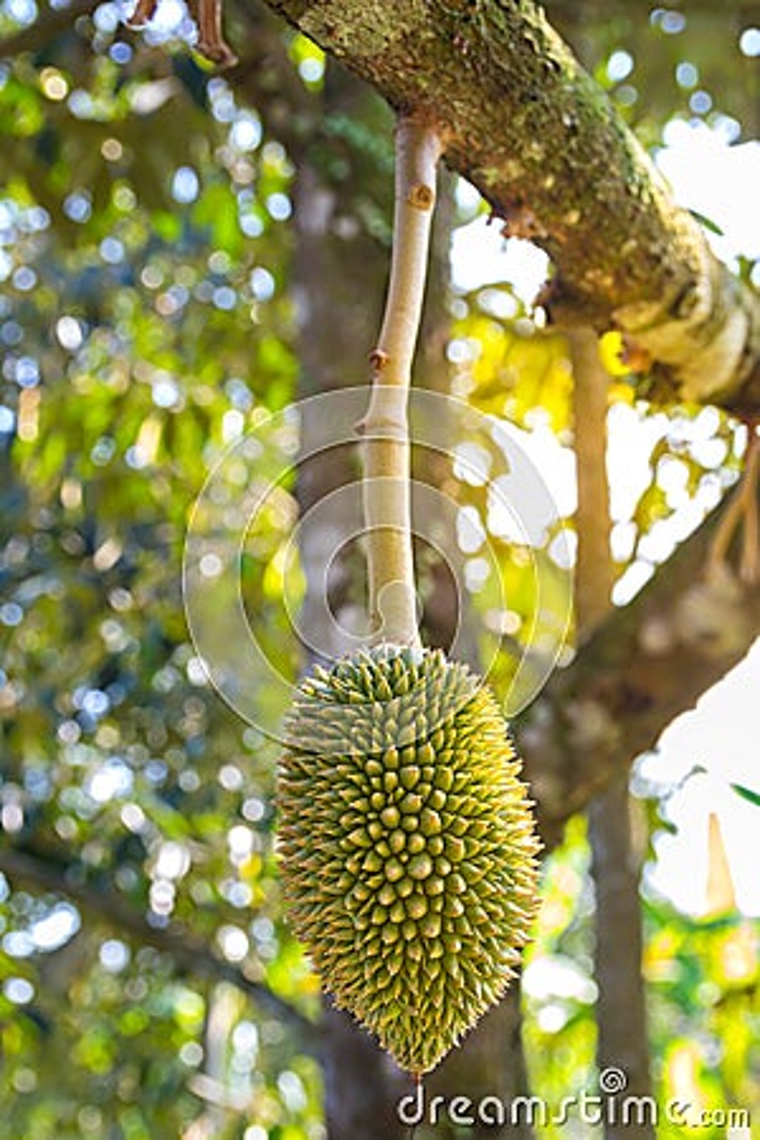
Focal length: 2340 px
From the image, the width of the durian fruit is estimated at 83 mm.
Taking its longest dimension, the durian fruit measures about 140 mm.
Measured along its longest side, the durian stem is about 166 mm.
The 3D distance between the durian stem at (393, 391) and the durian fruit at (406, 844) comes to 151 mm.
